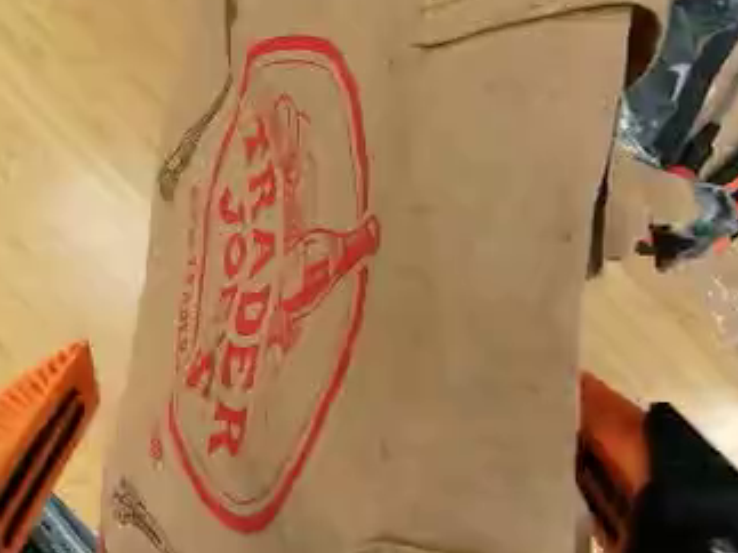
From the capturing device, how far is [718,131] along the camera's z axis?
0.416 m

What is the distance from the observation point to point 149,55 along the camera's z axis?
1.204 ft

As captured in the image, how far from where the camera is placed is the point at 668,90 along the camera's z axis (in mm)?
407

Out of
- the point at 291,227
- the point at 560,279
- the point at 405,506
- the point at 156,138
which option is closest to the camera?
the point at 560,279

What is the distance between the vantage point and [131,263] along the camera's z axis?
0.375 m

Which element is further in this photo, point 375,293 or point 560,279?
point 375,293

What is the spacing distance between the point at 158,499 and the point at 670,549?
200 millimetres

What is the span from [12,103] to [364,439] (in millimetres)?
376

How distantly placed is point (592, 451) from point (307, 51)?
140mm

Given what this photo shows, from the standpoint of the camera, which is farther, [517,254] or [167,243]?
[167,243]

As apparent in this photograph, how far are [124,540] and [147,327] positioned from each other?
0.138m

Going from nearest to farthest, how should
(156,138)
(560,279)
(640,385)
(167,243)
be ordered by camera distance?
(560,279) < (167,243) < (156,138) < (640,385)

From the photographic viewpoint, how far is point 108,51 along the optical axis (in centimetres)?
36.3

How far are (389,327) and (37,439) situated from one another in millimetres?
95

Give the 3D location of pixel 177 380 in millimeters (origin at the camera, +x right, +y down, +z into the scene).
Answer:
(-99, 53, 275)

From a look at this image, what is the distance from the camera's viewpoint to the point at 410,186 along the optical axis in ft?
0.376

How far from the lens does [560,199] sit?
0.291ft

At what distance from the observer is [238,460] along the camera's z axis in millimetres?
200

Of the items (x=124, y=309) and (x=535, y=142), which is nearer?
(x=535, y=142)

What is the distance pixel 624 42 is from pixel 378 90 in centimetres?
6.0

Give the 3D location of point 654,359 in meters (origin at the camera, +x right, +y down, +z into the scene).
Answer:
(0.210, 0.061, 0.436)

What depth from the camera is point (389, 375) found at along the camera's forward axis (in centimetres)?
11.9

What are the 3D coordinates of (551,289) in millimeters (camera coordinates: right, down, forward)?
(28, 2, 90)
